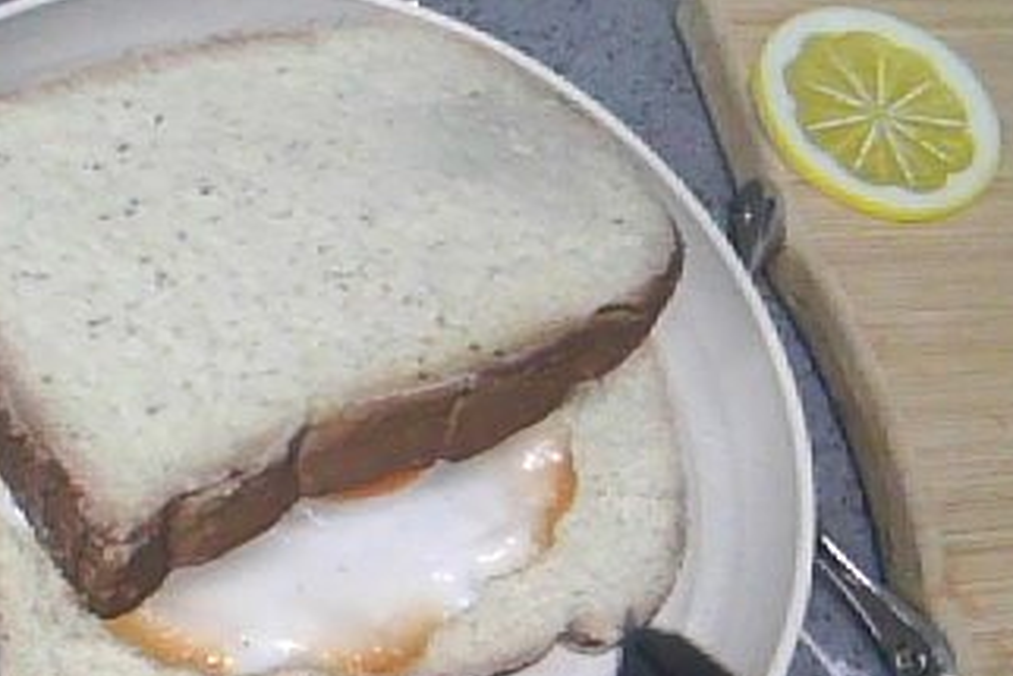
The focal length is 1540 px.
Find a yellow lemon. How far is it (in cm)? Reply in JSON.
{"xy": [869, 102], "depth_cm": 35.7}
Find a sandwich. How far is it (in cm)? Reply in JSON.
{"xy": [287, 306], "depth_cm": 26.1}
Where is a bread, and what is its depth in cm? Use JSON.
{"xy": [218, 281], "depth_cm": 26.2}
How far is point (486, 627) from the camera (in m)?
0.27
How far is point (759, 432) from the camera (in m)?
0.30
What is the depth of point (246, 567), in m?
0.26
